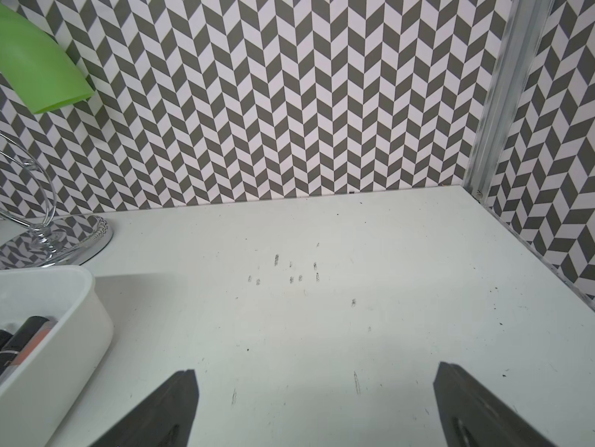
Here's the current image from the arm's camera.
Point (x=545, y=397) and point (x=67, y=236): which one is nearer to the camera? Answer in a sentence.
Of point (x=545, y=397) and point (x=67, y=236), the lower depth value goes to point (x=545, y=397).
Please compute the straight-line distance between point (x=200, y=231) and point (x=501, y=199). Answer in a sentence.
Going straight from point (x=200, y=231) to point (x=501, y=199) covers 49.6 cm.
distance camera point (x=481, y=192)
Answer in a sentence.
Point (x=481, y=192) is at a depth of 44.0 cm.
At what distance from the camera does point (x=382, y=342) appear? Answer in a sentence.
The z-distance from the camera to point (x=382, y=342) is 22.1 cm.
Depth-wise, point (x=200, y=231) or point (x=283, y=411): which comes first? Answer in a sentence.
Of point (x=283, y=411) and point (x=200, y=231), the one nearer the lens is point (x=283, y=411).
